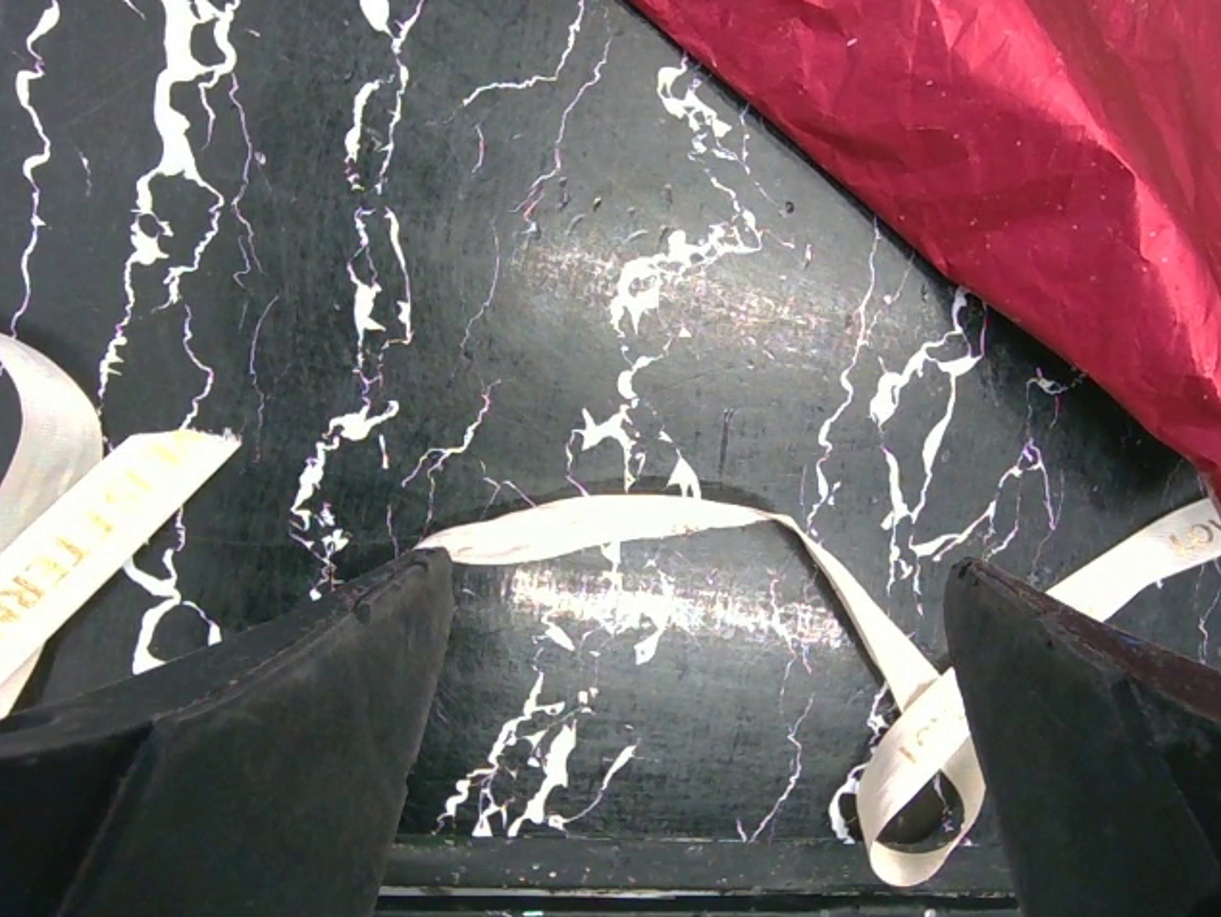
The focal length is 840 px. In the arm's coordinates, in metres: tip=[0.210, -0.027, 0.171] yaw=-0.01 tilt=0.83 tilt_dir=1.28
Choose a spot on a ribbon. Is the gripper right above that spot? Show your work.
Ribbon: at (51, 578)
Going straight down, the gripper lands at: (574, 484)
Error right in the picture ≈ -0.160 m
Error up in the picture ≈ -0.024 m
Picture right, in the arm's axes = (cos(yaw), sin(yaw)) = (cos(-0.01), sin(-0.01)) = (1.000, -0.010)
Picture up, in the arm's axes = (-sin(yaw), cos(yaw)) = (0.010, 1.000)
Move = error right × picture right + error up × picture up = -0.160 × (1.000, -0.010) + (-0.024) × (0.010, 1.000) = (-0.160, -0.022) m
Goal = tip + move = (0.210, -0.027) + (-0.160, -0.022) = (0.050, -0.049) m
Length of the move = √((-0.160)² + (-0.022)²) = 0.162 m
Lined up (within 0.02 m)? 0.162 ≥ 0.02, so no
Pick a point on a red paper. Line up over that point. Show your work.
Red paper: at (1139, 212)
Going straight down, the gripper lands at: (574, 484)
Error right in the picture ≈ 0.179 m
Error up in the picture ≈ 0.093 m
Picture right, in the arm's axes = (cos(yaw), sin(yaw)) = (cos(-0.01), sin(-0.01)) = (1.000, -0.010)
Picture up, in the arm's axes = (-sin(yaw), cos(yaw)) = (0.010, 1.000)
Move = error right × picture right + error up × picture up = 0.179 × (1.000, -0.010) + 0.093 × (0.010, 1.000) = (0.180, 0.091) m
Goal = tip + move = (0.210, -0.027) + (0.180, 0.091) = (0.390, 0.064) m
Length of the move = √(0.180² + 0.091²) = 0.202 m
Lined up before moving (within 0.02 m)? 0.202 ≥ 0.02, so no
